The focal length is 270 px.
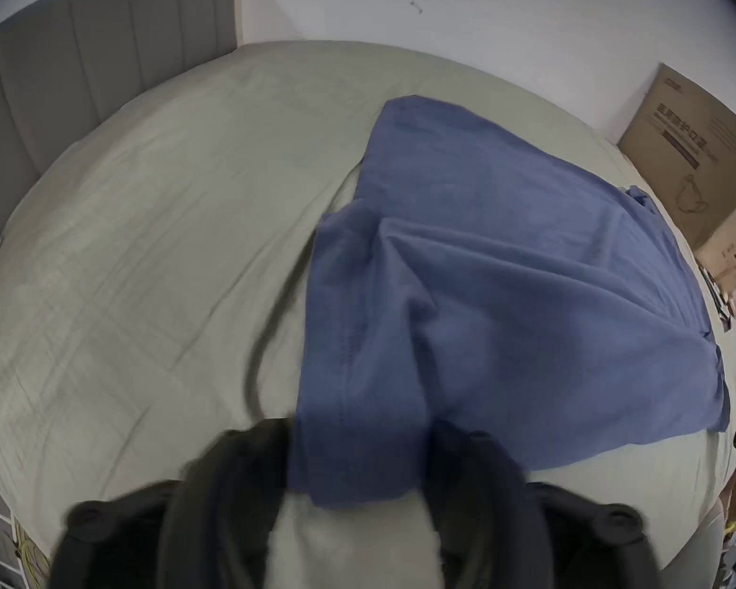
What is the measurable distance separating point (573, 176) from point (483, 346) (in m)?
0.325

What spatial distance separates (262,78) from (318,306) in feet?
1.380

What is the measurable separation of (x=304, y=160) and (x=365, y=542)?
0.243 meters

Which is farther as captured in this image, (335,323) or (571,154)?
(571,154)

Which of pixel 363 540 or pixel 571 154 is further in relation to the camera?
pixel 571 154

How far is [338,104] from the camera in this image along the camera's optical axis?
26.5 cm

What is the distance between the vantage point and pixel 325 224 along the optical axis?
158mm

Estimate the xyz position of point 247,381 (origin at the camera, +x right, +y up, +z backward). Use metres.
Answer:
(-0.053, -0.038, -0.106)

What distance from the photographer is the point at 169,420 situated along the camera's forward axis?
3.52 inches

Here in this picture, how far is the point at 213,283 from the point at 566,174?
0.416 metres

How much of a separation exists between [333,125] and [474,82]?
1.639ft

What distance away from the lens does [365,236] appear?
17.6 centimetres

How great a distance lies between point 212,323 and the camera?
117mm

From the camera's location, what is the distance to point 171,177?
0.557 feet

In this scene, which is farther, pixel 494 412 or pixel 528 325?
pixel 528 325

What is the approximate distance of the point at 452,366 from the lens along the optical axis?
0.144 m

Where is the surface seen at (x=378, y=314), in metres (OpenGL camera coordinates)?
(0.006, -0.011, -0.146)

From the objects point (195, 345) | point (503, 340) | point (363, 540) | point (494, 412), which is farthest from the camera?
point (503, 340)

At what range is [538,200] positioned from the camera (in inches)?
8.66

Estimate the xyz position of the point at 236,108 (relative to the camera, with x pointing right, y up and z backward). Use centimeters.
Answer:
(-15.1, 22.2, -24.5)

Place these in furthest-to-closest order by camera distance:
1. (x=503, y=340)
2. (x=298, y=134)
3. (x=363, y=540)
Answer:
(x=298, y=134), (x=503, y=340), (x=363, y=540)

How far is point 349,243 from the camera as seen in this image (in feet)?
0.556

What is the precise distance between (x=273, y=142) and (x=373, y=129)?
0.318 feet
